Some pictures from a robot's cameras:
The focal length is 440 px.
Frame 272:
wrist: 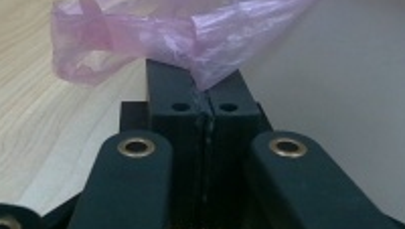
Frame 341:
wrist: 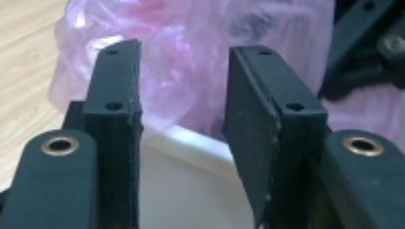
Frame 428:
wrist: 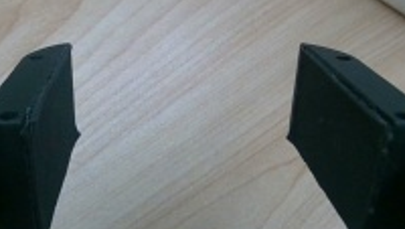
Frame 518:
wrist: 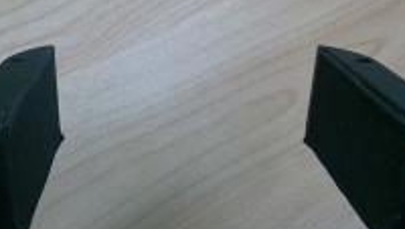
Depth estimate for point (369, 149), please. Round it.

About 9 cm.

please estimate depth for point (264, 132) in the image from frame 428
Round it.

About 18 cm.

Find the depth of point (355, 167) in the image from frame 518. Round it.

About 9 cm.

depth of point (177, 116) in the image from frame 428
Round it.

About 17 cm.

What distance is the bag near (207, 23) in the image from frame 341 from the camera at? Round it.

About 12 cm.

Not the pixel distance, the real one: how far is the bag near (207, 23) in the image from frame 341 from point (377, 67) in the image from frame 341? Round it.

About 5 cm.

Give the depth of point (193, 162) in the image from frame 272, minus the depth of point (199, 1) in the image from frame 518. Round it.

-9 cm.

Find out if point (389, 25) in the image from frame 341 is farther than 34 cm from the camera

Nope.

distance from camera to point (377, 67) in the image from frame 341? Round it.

About 14 cm.

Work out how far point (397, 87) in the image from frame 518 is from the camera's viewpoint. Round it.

About 9 cm.

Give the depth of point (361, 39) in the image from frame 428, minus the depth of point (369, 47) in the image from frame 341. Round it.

8 cm.

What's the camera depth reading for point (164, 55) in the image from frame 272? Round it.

About 10 cm.

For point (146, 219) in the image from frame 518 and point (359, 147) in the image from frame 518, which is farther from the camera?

Point (146, 219) in the image from frame 518.

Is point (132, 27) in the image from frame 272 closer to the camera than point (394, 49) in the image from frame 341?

Yep.

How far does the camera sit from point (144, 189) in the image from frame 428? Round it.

About 16 cm.

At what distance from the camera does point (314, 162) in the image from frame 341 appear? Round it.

About 8 cm.

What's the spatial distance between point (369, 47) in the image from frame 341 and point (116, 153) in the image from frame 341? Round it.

About 9 cm.

